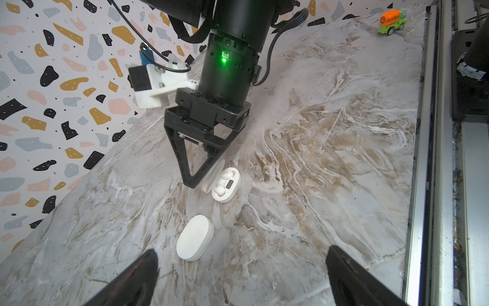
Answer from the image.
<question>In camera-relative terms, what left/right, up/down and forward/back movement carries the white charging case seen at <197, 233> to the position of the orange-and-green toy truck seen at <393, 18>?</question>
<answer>right: 37.4 cm, up: 37.0 cm, forward: 10.6 cm</answer>
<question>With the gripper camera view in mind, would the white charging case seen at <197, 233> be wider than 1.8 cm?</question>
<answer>yes</answer>
